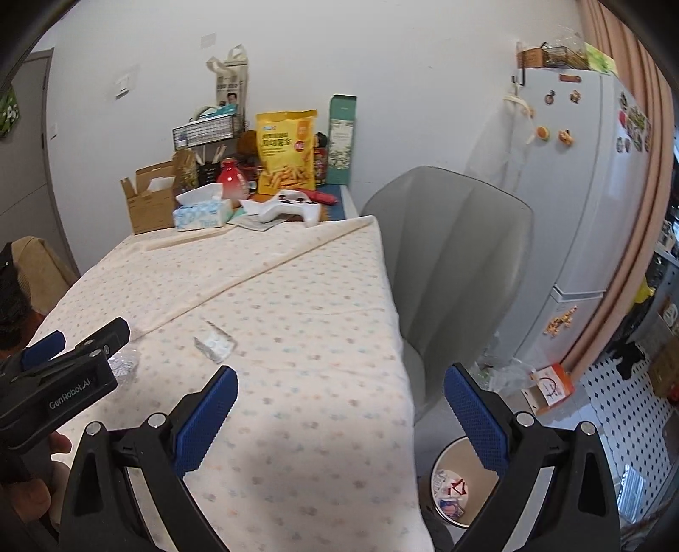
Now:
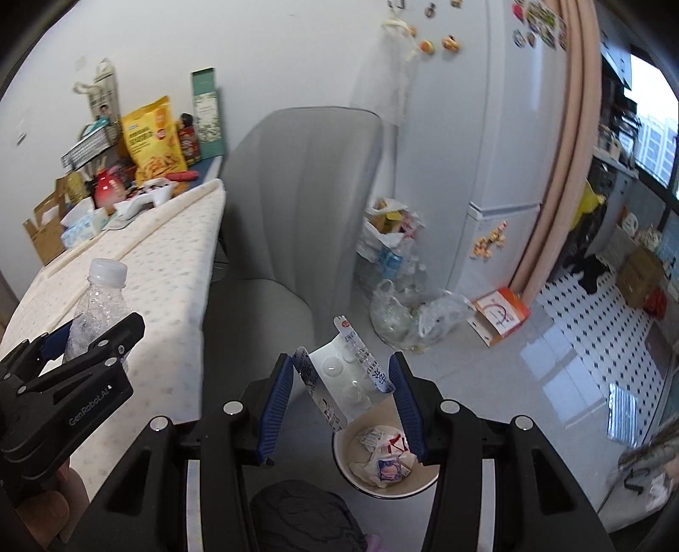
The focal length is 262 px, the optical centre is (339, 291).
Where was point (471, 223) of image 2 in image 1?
[551, 304]
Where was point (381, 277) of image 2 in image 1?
hidden
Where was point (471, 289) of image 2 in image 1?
[533, 361]
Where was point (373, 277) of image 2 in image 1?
hidden
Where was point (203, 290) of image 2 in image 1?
[397, 329]
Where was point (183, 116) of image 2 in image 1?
[318, 134]
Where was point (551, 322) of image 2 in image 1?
[587, 401]
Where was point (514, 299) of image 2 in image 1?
[563, 375]
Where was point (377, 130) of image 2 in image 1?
[531, 221]
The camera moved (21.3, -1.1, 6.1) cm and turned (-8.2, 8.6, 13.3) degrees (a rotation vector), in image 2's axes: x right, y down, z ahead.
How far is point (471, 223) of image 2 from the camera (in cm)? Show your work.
Same point in image 1: (551, 304)
Lens distortion: too large to triangulate
Estimated depth ≈ 77.6 cm
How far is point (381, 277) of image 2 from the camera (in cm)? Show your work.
Same point in image 1: hidden, so can't triangulate
Estimated depth ≈ 104.2 cm
